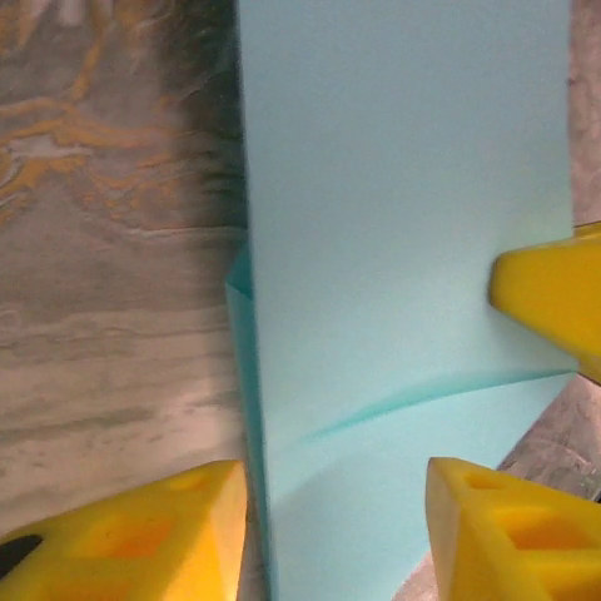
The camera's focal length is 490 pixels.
In the pointing direction, the distance still to close between the jaws and the paper at (x=408, y=226) is 2 inches.
Measured against the claw, the paper at (x=408, y=226) lies right.
